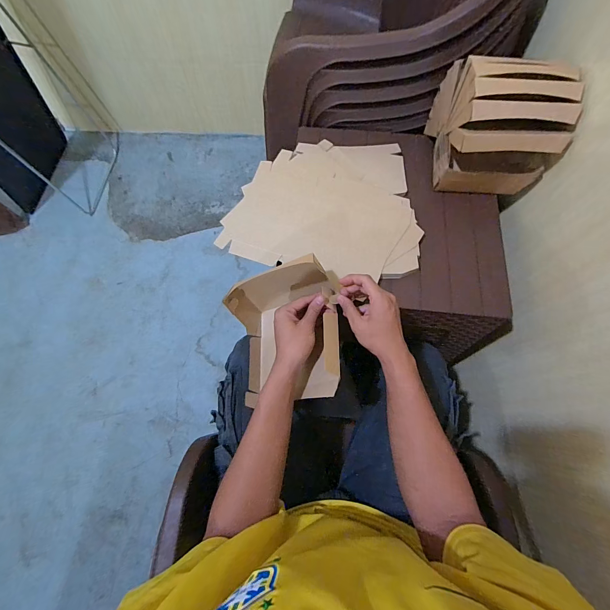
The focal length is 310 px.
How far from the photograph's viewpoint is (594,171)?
502 mm

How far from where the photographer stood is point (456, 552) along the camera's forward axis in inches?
13.44

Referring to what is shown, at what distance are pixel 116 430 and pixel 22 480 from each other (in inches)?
14.55

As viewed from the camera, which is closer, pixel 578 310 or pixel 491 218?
pixel 578 310

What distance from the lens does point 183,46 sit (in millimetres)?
1243

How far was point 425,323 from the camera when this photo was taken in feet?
1.949

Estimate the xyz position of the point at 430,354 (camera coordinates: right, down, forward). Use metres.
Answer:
(0.241, 0.096, 0.598)

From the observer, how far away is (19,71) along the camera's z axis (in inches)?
48.66

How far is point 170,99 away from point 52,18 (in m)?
0.451

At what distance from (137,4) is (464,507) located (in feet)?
5.715

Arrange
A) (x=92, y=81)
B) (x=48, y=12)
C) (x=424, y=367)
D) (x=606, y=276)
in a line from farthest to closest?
(x=92, y=81)
(x=48, y=12)
(x=424, y=367)
(x=606, y=276)

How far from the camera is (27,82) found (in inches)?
50.26

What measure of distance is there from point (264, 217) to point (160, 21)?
3.738ft

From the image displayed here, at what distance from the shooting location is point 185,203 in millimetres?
1438

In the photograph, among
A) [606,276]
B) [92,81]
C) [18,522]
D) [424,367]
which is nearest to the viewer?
[606,276]

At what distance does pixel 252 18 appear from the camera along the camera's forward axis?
3.696ft

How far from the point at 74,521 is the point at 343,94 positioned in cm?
151.9

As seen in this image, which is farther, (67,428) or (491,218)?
(67,428)

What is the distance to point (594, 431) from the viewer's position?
46.1 centimetres

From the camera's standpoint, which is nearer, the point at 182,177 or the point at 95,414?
the point at 95,414

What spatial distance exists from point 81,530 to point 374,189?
1377mm

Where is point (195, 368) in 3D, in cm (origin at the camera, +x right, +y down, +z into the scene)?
(-41.4, 24.1, 117.0)

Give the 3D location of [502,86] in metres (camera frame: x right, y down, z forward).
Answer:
(0.330, -0.365, 0.519)
